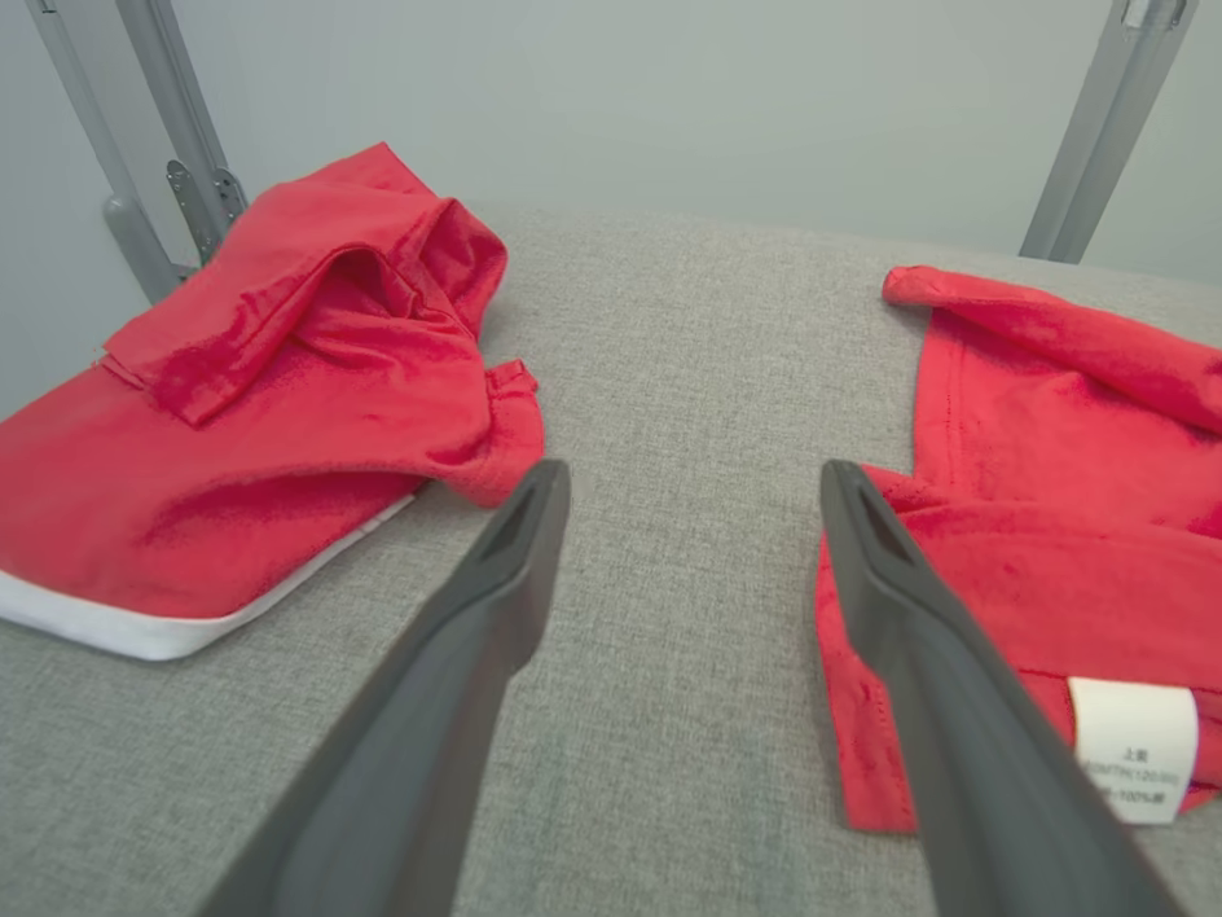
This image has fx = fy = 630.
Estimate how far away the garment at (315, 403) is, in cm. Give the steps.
Actual span ≈ 19.1 cm
Endpoints: (51, 631), (501, 244)
Apparent span = √((501 - 51)² + (631 - 244)²) = 594 px
Distance = focal length · actual span / apparent span = 630 · 19.1 / 594 = 20.3 cm
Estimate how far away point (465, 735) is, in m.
0.07
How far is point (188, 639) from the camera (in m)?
0.16
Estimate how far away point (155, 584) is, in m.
0.16
